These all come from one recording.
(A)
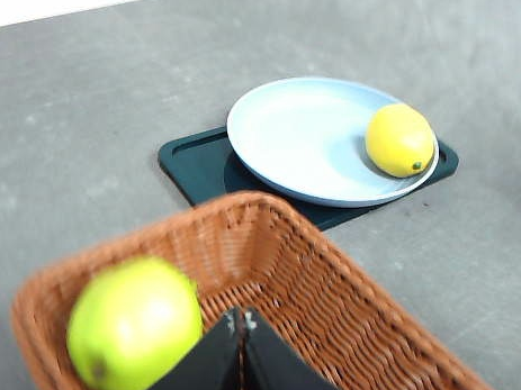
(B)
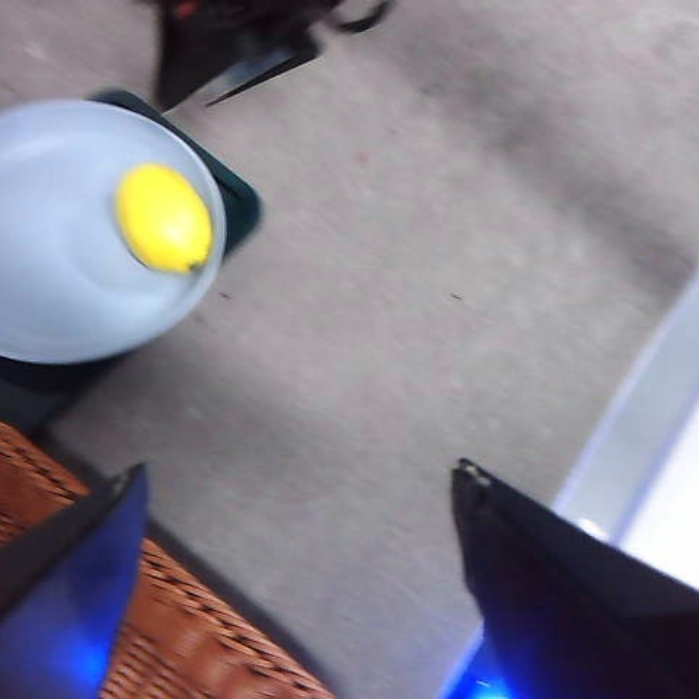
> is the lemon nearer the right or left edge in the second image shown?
left
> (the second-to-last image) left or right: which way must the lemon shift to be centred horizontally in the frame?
left
